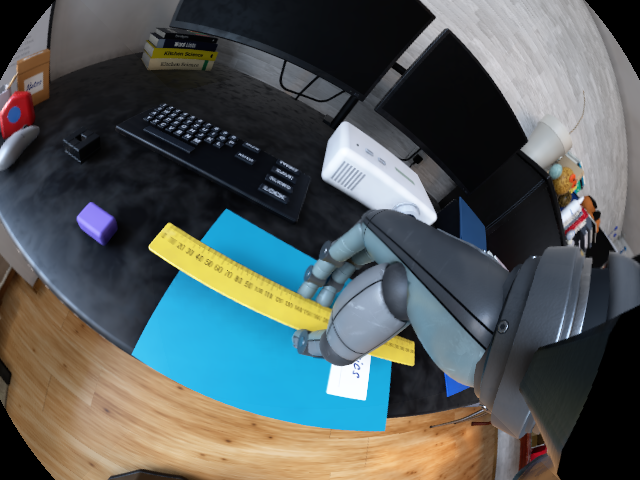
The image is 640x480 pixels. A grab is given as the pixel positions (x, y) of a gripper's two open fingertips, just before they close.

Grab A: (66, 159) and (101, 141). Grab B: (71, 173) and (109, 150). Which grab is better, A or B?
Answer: A

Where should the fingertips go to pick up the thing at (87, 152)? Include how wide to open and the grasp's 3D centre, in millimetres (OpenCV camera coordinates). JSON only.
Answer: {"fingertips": [[56, 158], [100, 137]], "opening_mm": 87, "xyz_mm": [-369, -142, 154]}

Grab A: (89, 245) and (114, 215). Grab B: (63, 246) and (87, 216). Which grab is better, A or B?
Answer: A

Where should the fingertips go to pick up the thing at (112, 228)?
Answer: [[85, 245], [110, 212]]

